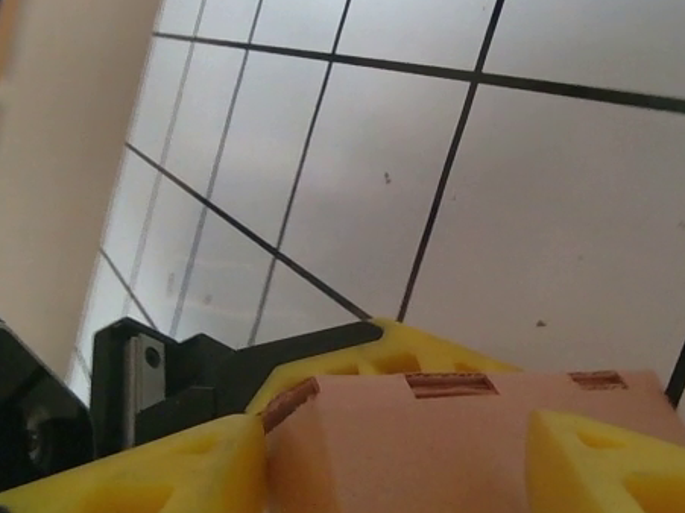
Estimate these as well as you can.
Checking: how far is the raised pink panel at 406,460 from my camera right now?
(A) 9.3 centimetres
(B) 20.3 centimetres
A
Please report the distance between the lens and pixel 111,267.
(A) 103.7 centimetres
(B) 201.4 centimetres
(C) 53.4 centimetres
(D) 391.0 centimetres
C
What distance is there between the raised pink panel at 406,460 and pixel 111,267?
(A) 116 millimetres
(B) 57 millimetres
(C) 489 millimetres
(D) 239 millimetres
C
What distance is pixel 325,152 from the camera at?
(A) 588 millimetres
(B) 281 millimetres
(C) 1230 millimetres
B
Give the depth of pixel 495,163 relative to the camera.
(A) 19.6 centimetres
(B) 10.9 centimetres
A
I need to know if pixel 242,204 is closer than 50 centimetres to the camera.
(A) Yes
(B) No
A
